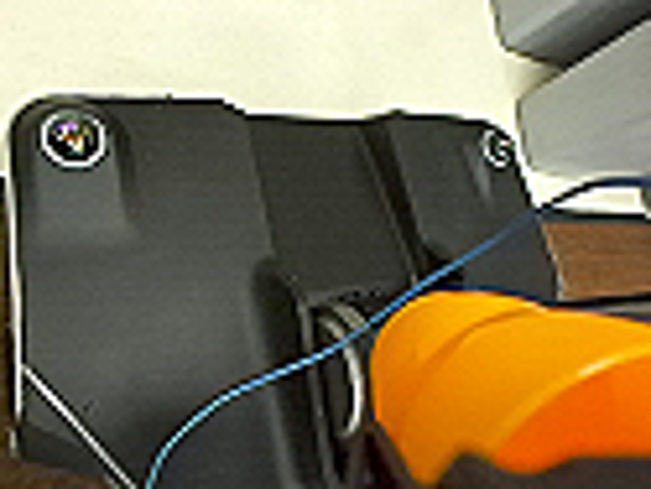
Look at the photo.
Operator: How far would I have to move to get from the point at <554, 382> to the spot at <231, 200> in a straight line (mm)?
Robot: 383mm
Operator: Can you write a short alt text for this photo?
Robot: A blurry close-up of a dark molded object with a thin cable and a bright orange shape in front of it.
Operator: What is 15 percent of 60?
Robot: 9
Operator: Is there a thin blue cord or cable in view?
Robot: Yes, there is.
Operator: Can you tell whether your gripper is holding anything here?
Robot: No, it isn't clear from this view whether my gripper is holding anything.
Operator: The point at <554, 382>: less than 57mm from camera? Return a boolean.
Robot: false
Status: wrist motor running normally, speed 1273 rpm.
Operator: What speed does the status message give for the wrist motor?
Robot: 1273 rpm
